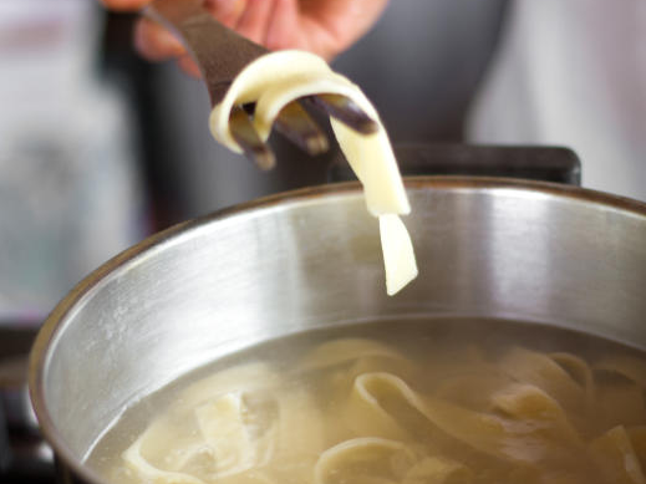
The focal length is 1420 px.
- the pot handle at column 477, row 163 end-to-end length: 10.4 centimetres.
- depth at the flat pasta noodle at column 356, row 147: 55.3 centimetres.
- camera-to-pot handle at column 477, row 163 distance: 59.9 centimetres.
